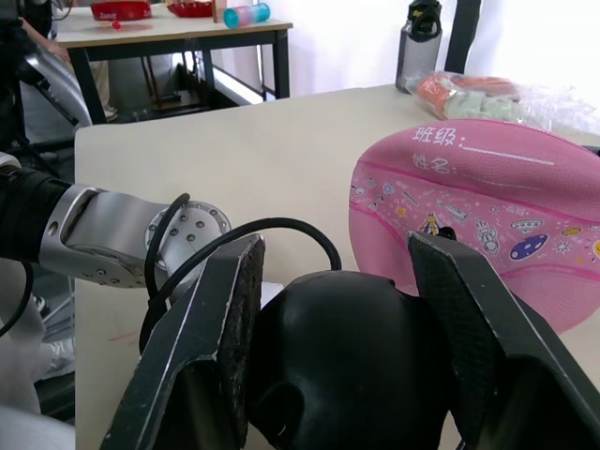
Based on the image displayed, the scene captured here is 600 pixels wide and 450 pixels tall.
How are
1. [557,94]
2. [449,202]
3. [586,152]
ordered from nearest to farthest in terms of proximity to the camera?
[586,152] → [449,202] → [557,94]

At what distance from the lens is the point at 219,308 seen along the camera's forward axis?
2.51 inches

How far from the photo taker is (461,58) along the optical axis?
36.01 inches

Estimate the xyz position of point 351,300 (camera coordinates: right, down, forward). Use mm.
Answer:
(10, 16, 76)

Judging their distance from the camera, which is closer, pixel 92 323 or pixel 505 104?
pixel 92 323

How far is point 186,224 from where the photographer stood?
0.810 feet

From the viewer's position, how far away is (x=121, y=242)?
240mm

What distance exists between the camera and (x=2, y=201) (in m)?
0.226

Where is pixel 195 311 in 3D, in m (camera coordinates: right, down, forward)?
(-0.018, 0.015, 0.063)

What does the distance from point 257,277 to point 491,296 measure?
51mm

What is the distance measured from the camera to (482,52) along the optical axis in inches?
34.87

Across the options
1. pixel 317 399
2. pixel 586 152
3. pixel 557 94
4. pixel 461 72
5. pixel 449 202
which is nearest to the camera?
pixel 317 399

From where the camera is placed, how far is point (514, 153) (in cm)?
23.7

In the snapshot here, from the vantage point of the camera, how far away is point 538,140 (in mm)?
231

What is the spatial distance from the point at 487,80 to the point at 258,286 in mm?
741

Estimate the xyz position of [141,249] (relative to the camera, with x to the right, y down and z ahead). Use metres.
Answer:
(-0.105, 0.018, 0.241)

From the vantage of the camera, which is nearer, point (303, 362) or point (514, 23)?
point (303, 362)

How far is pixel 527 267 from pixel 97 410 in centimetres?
29.8

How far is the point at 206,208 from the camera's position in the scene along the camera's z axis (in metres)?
0.262

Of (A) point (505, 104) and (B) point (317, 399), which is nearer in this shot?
(B) point (317, 399)

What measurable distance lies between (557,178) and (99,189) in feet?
1.003

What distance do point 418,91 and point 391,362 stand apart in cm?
70.8

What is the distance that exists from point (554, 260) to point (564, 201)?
3.9 cm
